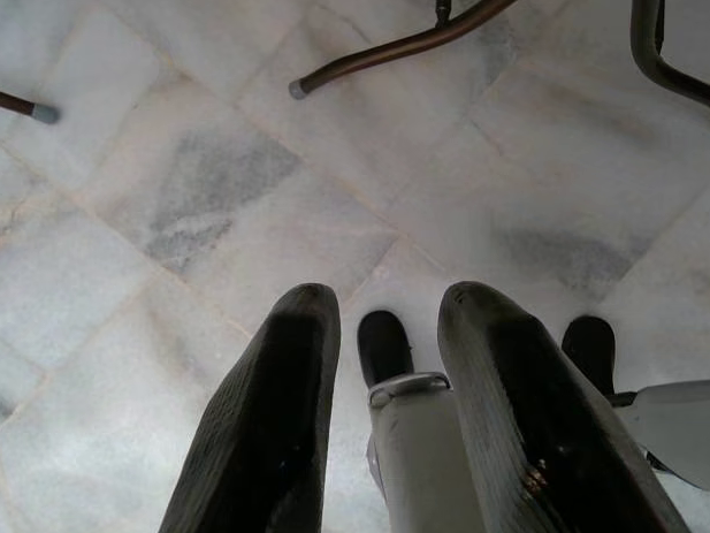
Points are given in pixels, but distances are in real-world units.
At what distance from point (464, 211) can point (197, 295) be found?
0.412m

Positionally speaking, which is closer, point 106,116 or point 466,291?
point 466,291

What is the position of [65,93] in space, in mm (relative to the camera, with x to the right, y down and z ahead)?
(-451, -268, 722)

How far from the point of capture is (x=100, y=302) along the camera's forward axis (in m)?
0.697

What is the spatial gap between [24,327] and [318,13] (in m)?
0.652

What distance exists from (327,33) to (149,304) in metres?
0.489

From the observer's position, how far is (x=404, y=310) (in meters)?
0.679

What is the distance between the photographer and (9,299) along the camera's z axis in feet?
2.308

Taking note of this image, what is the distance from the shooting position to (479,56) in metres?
0.697

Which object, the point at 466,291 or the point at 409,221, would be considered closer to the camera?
the point at 466,291

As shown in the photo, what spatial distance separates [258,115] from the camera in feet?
2.312

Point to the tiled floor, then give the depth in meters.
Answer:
(158, 198), 0.702 meters

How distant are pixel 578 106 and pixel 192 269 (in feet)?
2.037

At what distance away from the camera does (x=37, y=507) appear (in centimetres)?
68.6

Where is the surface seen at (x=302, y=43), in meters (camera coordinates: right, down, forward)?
(-0.081, -0.340, 0.709)

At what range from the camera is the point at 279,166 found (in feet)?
2.291

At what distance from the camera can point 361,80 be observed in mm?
702
